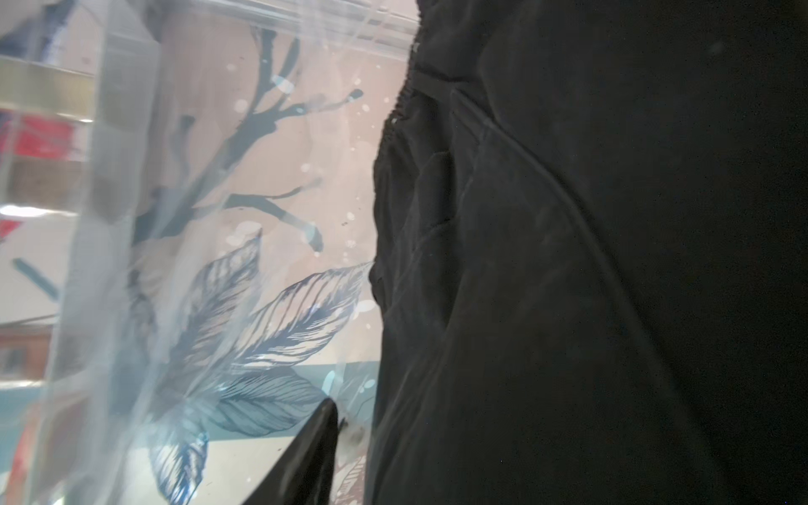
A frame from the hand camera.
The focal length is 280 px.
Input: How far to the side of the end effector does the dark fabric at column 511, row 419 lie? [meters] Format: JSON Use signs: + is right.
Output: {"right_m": 0.026}
